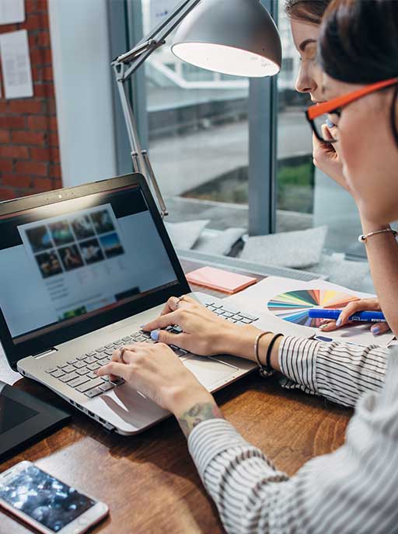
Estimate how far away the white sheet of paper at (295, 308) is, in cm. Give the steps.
Edges: (242, 311), (390, 331)
Physical span ≈ 28.4 cm
Span in the image = sqrt((390 - 242)^2 + (331 - 311)^2) = 149 px
Focal length ≈ 600 px
Distance = focal length * physical span / span in the image = 600 * 28.4 / 149 = 114.4 cm
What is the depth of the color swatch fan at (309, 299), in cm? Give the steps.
Edges: (270, 299), (349, 302)
Physical span ≈ 15.3 cm
Span in the image = sqrt((349 - 270)^2 + (302 - 299)^2) = 79 px
Distance = focal length * physical span / span in the image = 600 * 15.3 / 79 = 116.2 cm
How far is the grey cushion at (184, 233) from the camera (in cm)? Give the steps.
Edges: (165, 224), (209, 222)
Physical span ≈ 17.5 cm
Span in the image = sqrt((209 - 165)^2 + (224 - 222)^2) = 44 px
Distance = focal length * physical span / span in the image = 600 * 17.5 / 44 = 238.6 cm
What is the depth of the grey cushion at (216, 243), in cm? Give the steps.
Edges: (193, 249), (246, 233)
Physical span ≈ 21.1 cm
Span in the image = sqrt((246 - 193)^2 + (249 - 233)^2) = 55 px
Distance = focal length * physical span / span in the image = 600 * 21.1 / 55 = 230.2 cm
